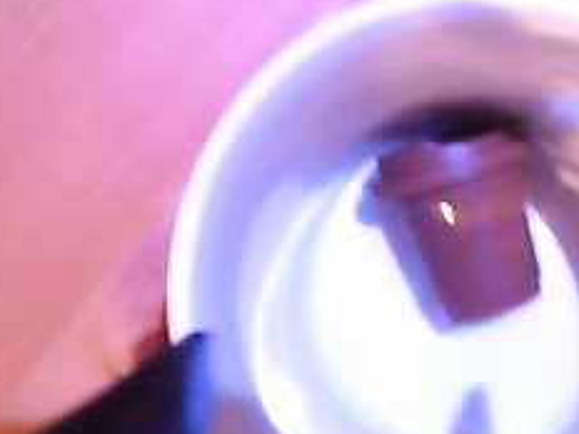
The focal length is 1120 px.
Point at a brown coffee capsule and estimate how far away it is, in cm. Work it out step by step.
Position in the image: (457, 190)
Edge pixels: (447, 143), (468, 319)
Span in pixels = √((468 - 447)² + (319 - 143)²) = 177 px
Real span ≈ 3.2 cm
Depth = focal length × real span / span in pixels = 1120 × 3.2 / 177 = 20.2 cm
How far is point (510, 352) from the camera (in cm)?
21.9
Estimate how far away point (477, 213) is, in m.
0.199
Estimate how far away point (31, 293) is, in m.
0.227
